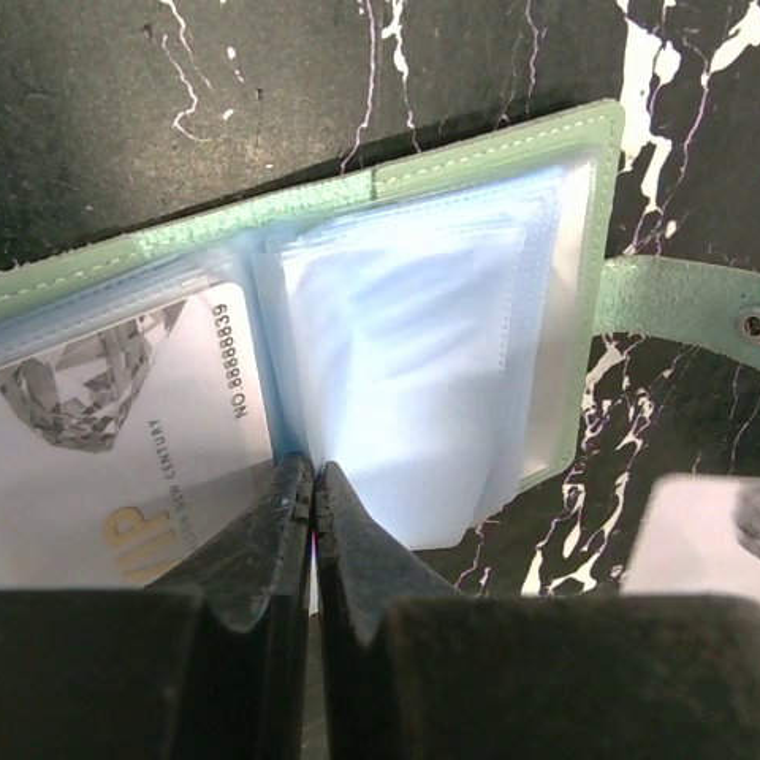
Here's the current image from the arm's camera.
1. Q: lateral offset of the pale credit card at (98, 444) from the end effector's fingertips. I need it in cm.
3.5 left
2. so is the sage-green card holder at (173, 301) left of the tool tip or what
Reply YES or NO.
YES
